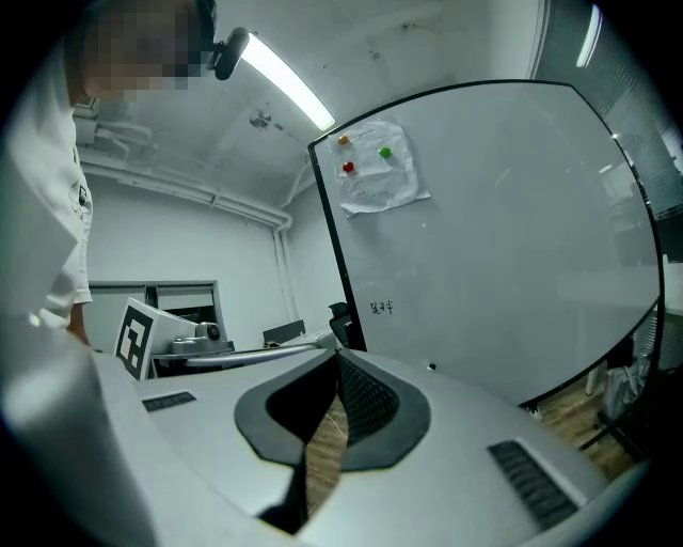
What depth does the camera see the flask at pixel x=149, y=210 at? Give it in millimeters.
I can't tell, because I don't see any flask.
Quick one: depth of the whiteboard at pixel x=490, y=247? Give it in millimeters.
The camera is 259 millimetres from the whiteboard at pixel x=490, y=247.
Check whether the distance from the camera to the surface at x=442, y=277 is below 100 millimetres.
no
